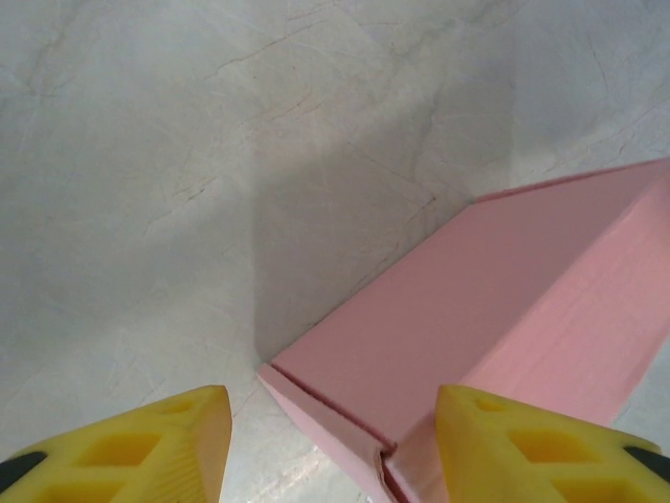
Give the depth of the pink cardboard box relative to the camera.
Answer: 0.115 m
